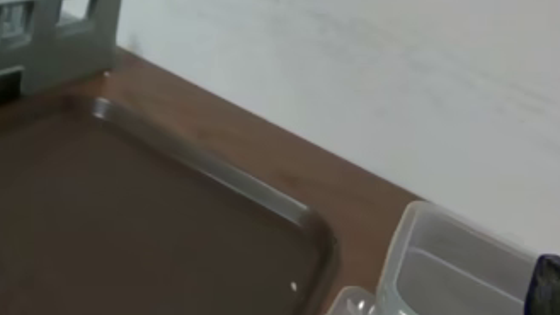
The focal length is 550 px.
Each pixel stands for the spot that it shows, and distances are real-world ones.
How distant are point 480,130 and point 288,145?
0.673 feet

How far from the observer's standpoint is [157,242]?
407 mm

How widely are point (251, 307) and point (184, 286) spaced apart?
47 millimetres

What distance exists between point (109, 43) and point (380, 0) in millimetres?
305

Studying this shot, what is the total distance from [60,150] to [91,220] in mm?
91

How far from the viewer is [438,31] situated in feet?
1.88

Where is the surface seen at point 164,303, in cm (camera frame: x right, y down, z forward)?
(-7.5, 9.3, 36.2)

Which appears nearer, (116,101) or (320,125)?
(116,101)

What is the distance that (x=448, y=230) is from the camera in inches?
14.99

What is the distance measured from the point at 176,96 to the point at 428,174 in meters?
0.30

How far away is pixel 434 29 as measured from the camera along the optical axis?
0.57 meters

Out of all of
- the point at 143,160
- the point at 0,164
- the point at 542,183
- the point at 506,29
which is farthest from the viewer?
the point at 542,183

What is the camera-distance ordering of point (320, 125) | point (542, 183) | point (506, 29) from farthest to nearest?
point (320, 125) > point (542, 183) > point (506, 29)

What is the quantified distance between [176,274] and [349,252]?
0.17m

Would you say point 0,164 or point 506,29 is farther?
point 506,29

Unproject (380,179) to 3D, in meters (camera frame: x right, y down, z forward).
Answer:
(0.112, 0.023, 0.639)

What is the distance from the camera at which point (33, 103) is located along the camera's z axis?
1.644 ft

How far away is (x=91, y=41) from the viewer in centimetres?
57.8

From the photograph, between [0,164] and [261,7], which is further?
[261,7]

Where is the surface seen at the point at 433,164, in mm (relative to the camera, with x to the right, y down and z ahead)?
(167, 6, 622)

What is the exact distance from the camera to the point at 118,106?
53.2 centimetres

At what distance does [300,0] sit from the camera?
609mm

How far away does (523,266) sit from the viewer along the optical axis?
15.01 inches
